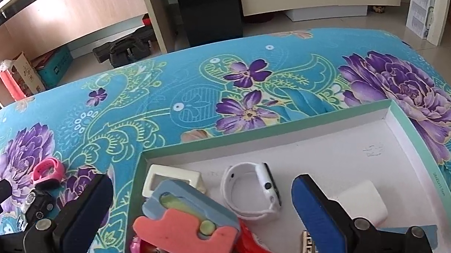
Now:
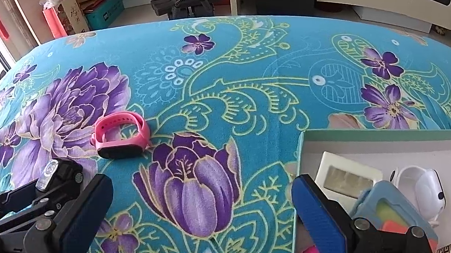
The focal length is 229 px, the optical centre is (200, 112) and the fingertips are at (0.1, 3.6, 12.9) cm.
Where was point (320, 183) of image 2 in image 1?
[144, 187]
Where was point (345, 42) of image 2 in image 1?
[212, 65]
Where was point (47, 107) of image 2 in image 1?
[6, 163]
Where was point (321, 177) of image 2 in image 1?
[148, 182]
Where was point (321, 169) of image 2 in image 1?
[148, 177]
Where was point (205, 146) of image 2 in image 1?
[96, 173]
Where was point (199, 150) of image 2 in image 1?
[92, 176]
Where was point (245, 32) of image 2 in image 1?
[130, 79]
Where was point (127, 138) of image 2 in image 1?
[52, 175]
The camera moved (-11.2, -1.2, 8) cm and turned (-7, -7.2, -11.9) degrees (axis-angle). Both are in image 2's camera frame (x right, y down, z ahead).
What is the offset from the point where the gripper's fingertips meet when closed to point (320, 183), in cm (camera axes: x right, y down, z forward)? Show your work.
In image 1: (144, 187)
Lens distortion: too large to triangulate
Depth by eye ≈ 12.9 cm
Right of the camera ≈ 7.8 cm
Down from the camera ≈ 4.6 cm
From the fingertips = (right, down, depth) − fingertips = (7.8, 4.6, 12.9) − (0.1, 3.6, 12.9) = (7.7, 1.0, 0.0) cm
Would closing now pinch that exact spot? no
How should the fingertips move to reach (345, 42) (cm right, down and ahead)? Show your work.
In image 1: (212, 65)
Lens distortion: too large to triangulate
Depth by eye ≈ 24.8 cm
Right of the camera ≈ 19.1 cm
Down from the camera ≈ -9.3 cm
From the fingertips = (right, down, depth) − fingertips = (19.1, -9.3, 24.8) − (0.1, 3.6, 12.9) = (19.0, -12.9, 11.9) cm
Would closing now pinch that exact spot? no
